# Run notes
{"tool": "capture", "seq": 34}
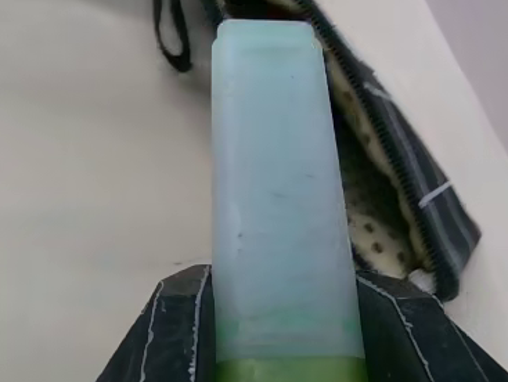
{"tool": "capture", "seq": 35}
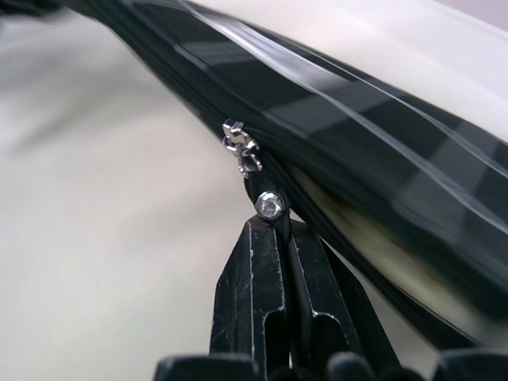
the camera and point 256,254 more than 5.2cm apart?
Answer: Yep.
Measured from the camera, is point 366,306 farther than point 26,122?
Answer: Nope.
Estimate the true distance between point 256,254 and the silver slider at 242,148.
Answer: About 3.6cm.
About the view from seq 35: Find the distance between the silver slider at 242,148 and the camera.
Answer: 9.2cm from the camera.
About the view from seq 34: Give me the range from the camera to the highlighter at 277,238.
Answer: Around 9.1cm.
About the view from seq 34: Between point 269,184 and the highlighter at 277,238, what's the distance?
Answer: Looks like 1.1cm.
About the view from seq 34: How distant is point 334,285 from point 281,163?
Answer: 2.4cm or so.
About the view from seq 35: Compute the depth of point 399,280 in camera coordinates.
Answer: The camera is 8.2cm from point 399,280.
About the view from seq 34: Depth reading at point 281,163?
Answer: Roughly 9.9cm.
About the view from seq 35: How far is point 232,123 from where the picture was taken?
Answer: Around 9.6cm.
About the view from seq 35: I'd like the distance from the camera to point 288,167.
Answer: It's about 9.0cm away.
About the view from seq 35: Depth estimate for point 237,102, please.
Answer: Roughly 10.2cm.
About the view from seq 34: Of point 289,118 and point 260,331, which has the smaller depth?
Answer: Point 260,331 is nearer.
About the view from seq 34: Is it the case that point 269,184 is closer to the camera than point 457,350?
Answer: Nope.
